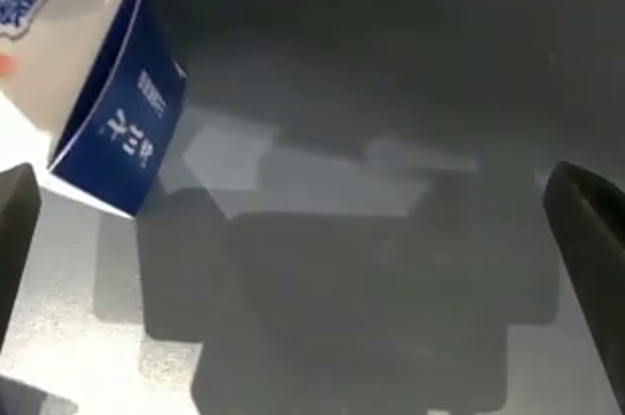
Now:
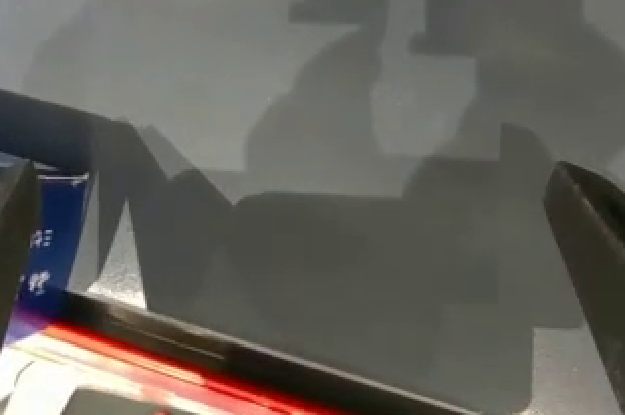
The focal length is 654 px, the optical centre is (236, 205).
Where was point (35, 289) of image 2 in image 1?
out of view
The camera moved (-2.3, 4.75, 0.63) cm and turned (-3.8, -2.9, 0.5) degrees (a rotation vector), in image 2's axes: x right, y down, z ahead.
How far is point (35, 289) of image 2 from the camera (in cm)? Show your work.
Same point in image 1: out of view, so can't triangulate
Depth by eye ≈ 15.8 cm
